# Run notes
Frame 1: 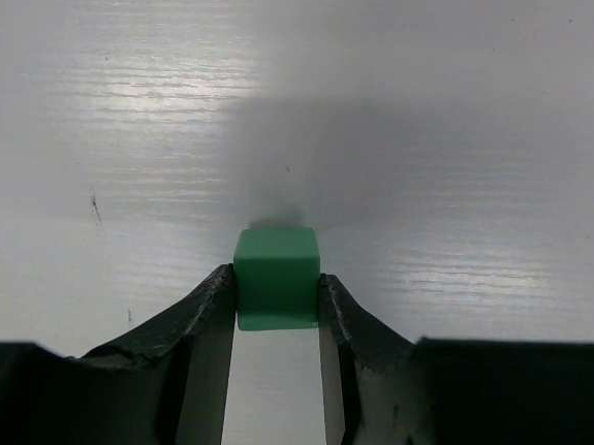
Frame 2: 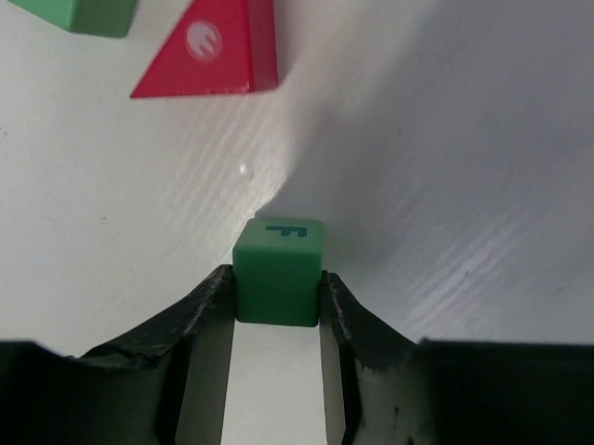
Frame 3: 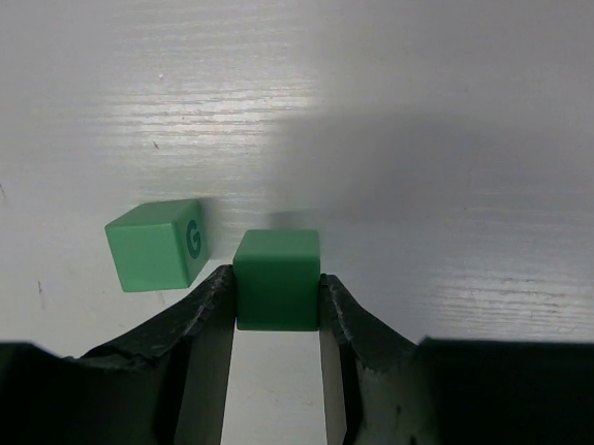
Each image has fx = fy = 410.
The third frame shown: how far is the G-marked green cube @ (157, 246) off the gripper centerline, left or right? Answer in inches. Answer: Left 1.9 in
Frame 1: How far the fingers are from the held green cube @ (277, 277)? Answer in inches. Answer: About 0.3 in
